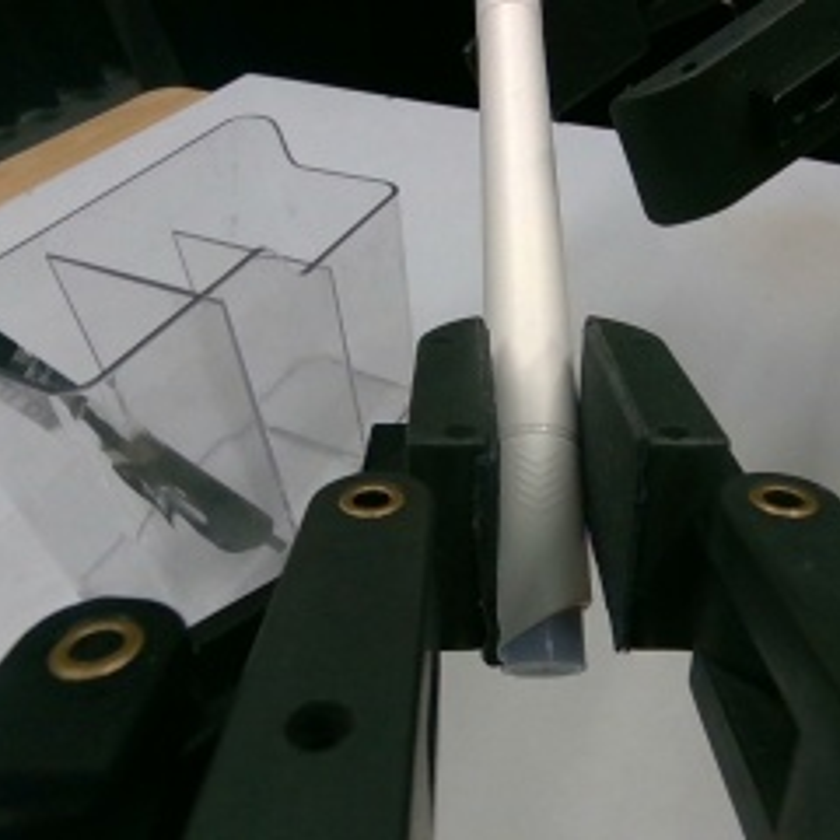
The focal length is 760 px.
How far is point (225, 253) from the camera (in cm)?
23.0
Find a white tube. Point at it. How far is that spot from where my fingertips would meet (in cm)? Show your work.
Where the fingertips would meet: at (516, 387), depth ≈ 10.8 cm
White tube: at (526, 309), depth ≈ 10.1 cm
Forward = object depth - fingertip depth = 10.1 - 10.8 = -0.7 cm
Right of the fingertips ≈ 0.1 cm
Down from the fingertips ≈ -1.0 cm
Straight-line distance = sqrt(forward^2 + right^2 + down^2) = sqrt((-0.7)^2 + 0.1^2 + (-1.0)^2) = 1.2 cm
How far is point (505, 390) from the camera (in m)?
0.097
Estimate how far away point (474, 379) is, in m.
0.088
